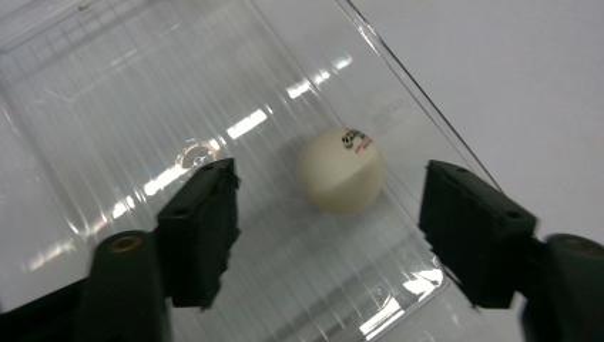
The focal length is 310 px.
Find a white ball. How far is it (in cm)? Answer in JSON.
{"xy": [339, 170], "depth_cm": 13.6}
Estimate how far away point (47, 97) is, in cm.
17.6
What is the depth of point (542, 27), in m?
0.18
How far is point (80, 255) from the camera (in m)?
0.16
